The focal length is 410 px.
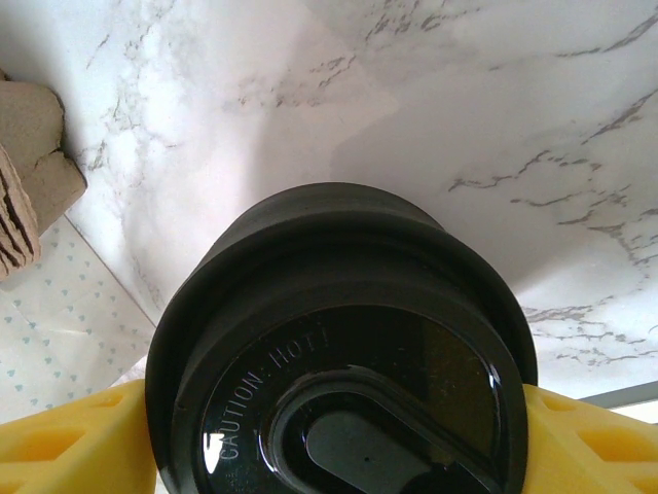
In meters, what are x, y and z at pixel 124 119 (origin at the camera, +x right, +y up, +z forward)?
(-0.089, 0.057, 0.176)

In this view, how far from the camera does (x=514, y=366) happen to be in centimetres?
7.7

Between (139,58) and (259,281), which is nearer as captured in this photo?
(259,281)

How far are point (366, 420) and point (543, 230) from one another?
0.241ft

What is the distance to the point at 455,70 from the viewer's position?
4.00 inches

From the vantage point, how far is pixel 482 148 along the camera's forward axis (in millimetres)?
109

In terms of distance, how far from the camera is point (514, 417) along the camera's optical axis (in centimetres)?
7.9

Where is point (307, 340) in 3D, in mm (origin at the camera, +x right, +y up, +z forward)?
(-4, -16, 74)

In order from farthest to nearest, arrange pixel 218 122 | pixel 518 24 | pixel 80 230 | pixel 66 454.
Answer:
pixel 80 230, pixel 218 122, pixel 518 24, pixel 66 454

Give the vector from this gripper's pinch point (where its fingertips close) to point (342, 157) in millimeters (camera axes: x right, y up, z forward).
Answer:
(4, 65, 39)

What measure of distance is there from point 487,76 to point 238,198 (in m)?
0.105

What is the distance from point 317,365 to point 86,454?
0.040 metres

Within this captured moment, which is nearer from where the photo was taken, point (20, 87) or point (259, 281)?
point (259, 281)

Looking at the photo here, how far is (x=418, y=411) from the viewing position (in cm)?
7.8

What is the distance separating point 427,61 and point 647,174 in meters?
0.058

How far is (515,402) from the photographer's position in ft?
0.258

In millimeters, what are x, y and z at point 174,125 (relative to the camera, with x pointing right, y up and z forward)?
(-62, 50, 162)

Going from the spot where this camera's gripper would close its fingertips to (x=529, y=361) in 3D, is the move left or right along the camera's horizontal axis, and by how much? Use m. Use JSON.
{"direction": "right", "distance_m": 0.046}

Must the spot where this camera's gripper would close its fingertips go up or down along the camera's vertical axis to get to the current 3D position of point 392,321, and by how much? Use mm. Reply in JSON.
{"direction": "up", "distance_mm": 22}

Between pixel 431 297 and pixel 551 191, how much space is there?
57mm

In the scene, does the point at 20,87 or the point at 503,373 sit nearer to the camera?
the point at 503,373

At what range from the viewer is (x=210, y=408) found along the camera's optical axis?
0.255 feet

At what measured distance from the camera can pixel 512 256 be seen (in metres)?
0.121

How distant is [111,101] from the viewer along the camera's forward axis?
0.571 ft

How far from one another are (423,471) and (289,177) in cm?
10.3

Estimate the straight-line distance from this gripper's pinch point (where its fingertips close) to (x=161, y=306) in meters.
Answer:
0.195

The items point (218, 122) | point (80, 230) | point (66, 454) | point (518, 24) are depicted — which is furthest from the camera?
point (80, 230)
